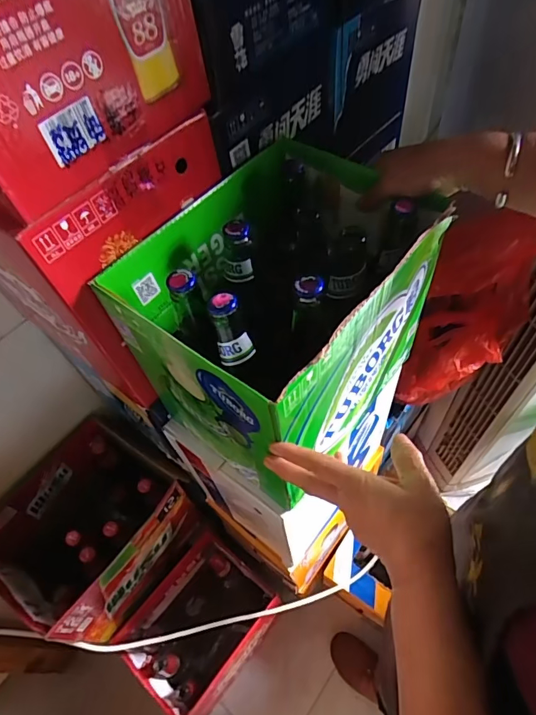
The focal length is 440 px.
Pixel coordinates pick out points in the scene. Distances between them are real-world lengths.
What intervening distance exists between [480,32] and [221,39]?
2.241ft

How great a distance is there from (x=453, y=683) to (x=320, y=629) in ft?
3.113

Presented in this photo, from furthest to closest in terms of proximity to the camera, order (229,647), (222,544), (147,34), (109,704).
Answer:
(109,704) > (229,647) > (222,544) > (147,34)

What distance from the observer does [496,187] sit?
403 millimetres

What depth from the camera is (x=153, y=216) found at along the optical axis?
43.0 centimetres

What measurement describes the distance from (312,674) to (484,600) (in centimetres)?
96.6

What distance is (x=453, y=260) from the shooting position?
64.5 centimetres

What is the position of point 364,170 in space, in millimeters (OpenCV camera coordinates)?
(106, -202, 477)

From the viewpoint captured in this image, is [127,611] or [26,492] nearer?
[26,492]

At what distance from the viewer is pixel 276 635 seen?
3.447 ft

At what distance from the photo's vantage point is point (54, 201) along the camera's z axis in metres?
0.351

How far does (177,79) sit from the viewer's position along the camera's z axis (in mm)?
381

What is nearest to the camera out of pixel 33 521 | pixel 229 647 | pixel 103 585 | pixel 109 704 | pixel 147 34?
pixel 147 34

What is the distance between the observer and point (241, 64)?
0.427 metres

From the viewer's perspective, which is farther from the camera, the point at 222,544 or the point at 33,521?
the point at 222,544

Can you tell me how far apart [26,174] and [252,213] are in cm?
24.0

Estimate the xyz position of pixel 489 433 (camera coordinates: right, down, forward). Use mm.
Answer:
(475, 163, 923)

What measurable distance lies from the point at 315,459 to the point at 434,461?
3.336 feet

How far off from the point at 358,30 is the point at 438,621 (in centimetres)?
62.9

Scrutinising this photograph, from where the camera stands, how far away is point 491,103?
83.1 cm

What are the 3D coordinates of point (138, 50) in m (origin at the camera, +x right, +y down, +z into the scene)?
(-0.097, -0.233, 0.346)

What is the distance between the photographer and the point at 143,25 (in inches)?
13.28

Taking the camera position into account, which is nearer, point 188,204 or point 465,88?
point 188,204
